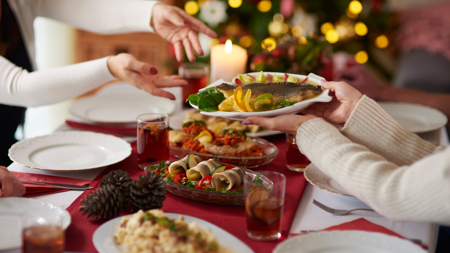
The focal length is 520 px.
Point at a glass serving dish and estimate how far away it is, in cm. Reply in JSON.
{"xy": [209, 194], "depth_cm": 95.5}
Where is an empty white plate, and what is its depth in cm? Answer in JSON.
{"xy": [70, 150], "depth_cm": 122.4}
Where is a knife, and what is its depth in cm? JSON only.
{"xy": [58, 185], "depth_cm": 103.3}
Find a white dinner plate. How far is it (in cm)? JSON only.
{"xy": [114, 224], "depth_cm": 87.1}
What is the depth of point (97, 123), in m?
1.441
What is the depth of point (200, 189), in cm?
96.1
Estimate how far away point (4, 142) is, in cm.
158.9
